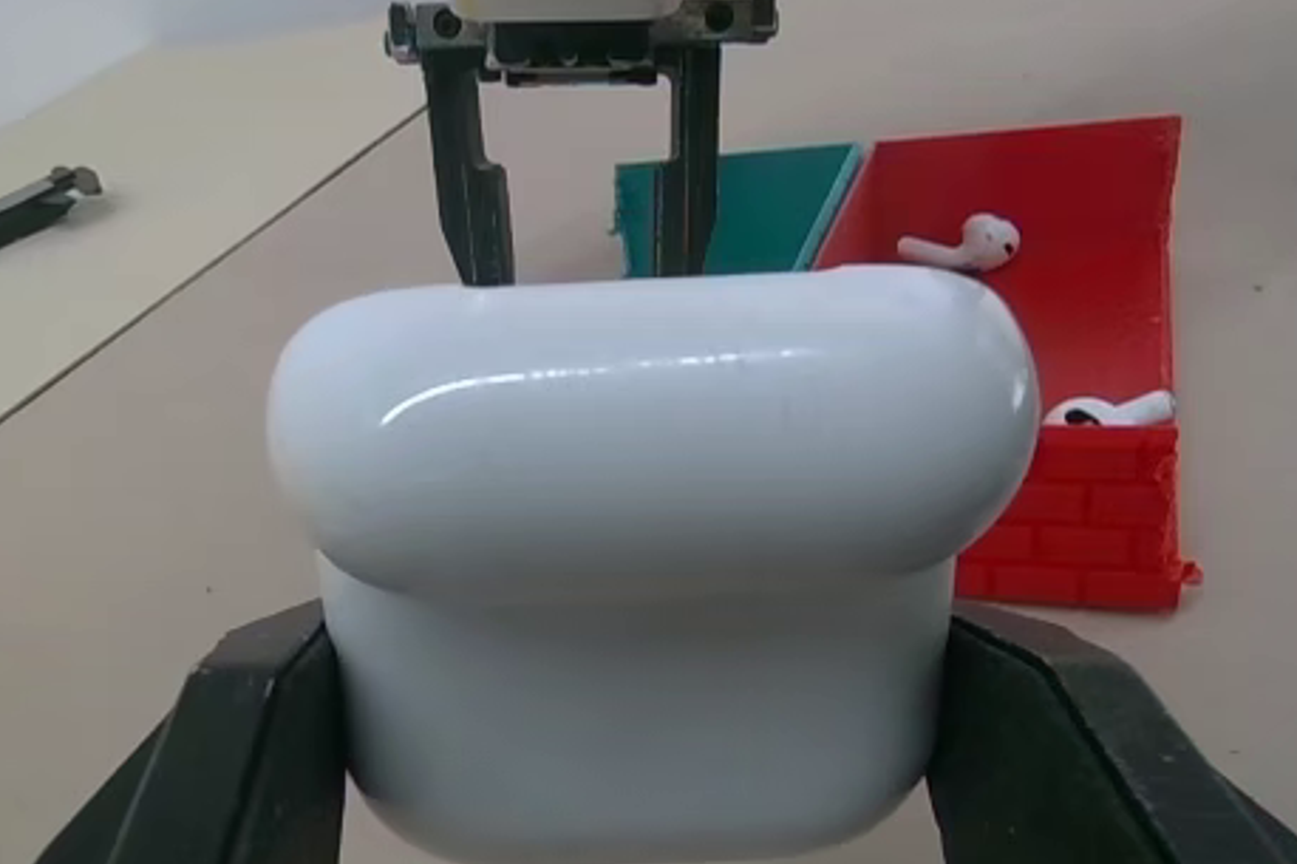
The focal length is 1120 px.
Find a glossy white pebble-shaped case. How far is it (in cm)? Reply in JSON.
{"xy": [641, 528], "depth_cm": 7.0}
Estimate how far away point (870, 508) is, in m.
0.069
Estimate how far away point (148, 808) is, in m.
0.068
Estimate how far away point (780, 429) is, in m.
0.068
